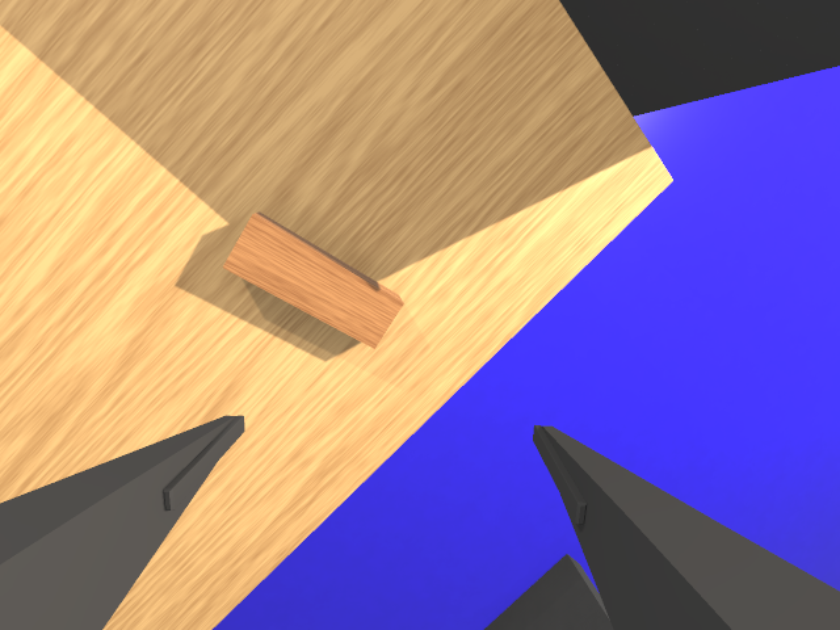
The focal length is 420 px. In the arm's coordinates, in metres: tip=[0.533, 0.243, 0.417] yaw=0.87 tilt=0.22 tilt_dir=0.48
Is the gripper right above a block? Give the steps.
Block: at (313, 280)
Going straight down, the gripper lands at: (350, 258)
Gap right in the picture: about -0.035 m
Gap up in the picture: about -0.015 m
Picture right, in the arm's axes = (cos(yaw), sin(yaw)) = (cos(0.87), sin(0.87)) = (0.645, 0.764)
Picture up, in the arm's axes = (-sin(yaw), cos(yaw)) = (-0.764, 0.645)
Move = gap right * picture right + gap up * picture up = -0.035 * (0.645, 0.764) + (-0.015) * (-0.764, 0.645) = (-0.011, -0.036) m
New position = tip + move = (0.533, 0.243) + (-0.011, -0.036) = (0.522, 0.207) m
Length of the move = sqrt((-0.011)^2 + (-0.036)^2) = 0.038 m
Lined up (within 0.02 m)? 0.038 >= 0.02, so no
